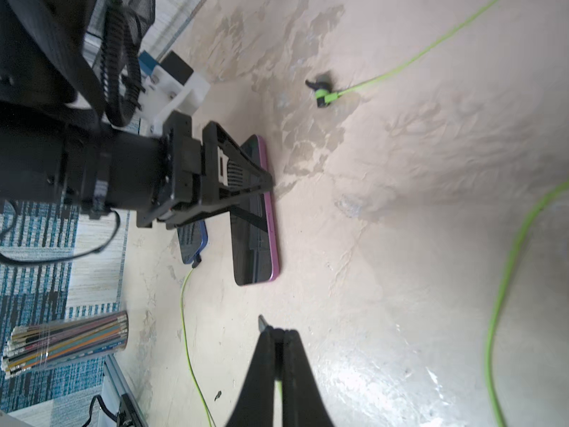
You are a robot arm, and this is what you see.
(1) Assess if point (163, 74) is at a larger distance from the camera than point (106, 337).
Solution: No.
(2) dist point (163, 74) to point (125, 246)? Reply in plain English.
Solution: The segment joining point (163, 74) and point (125, 246) has a length of 63.4 cm.
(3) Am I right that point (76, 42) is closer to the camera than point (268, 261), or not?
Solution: Yes.
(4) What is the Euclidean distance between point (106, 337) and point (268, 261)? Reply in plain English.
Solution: Taking depth into account, point (106, 337) and point (268, 261) are 52.3 cm apart.
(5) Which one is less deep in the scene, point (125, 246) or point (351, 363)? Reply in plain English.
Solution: Of point (125, 246) and point (351, 363), nearest the camera position is point (351, 363).
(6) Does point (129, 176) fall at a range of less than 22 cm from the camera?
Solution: Yes.
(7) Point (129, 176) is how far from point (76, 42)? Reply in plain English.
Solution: From point (76, 42) to point (129, 176) it is 7.5 cm.
